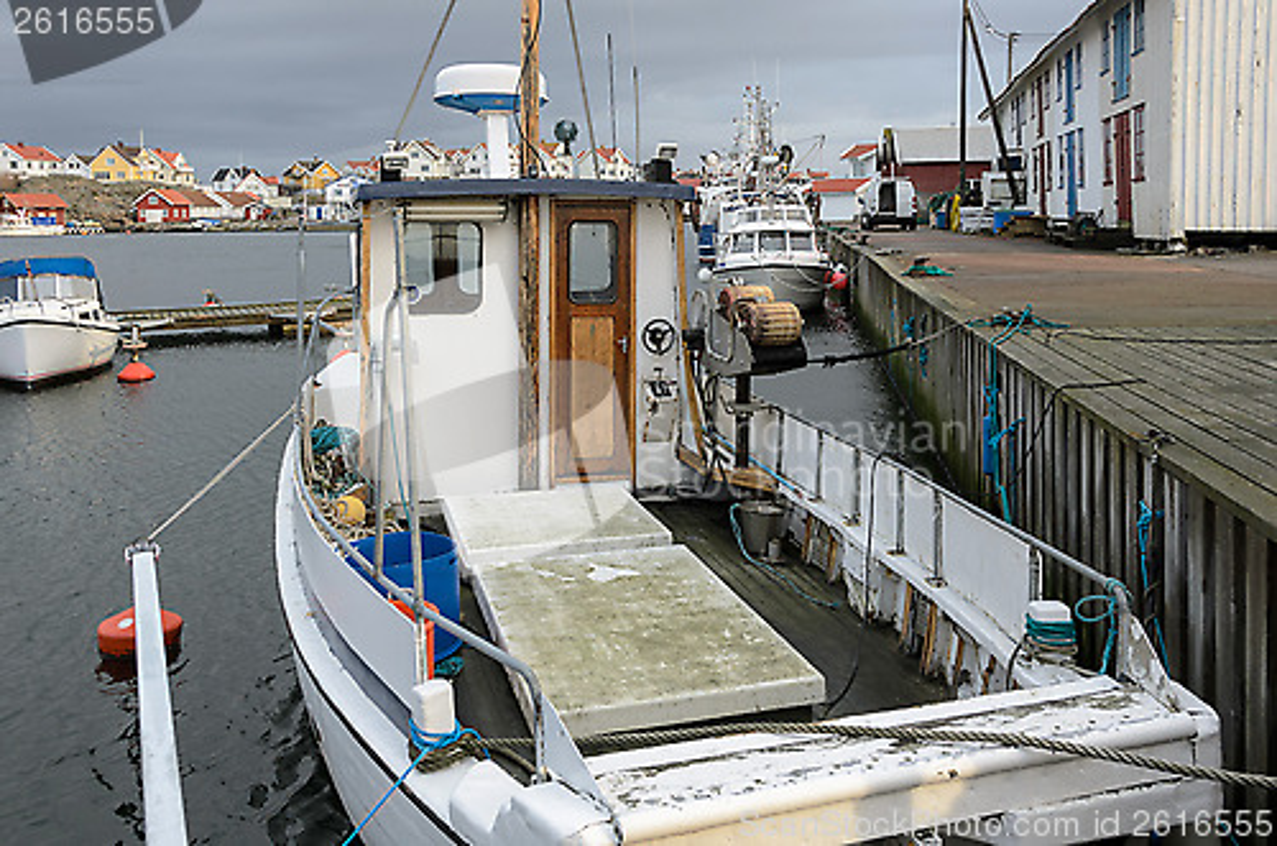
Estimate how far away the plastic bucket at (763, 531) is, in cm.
735.9
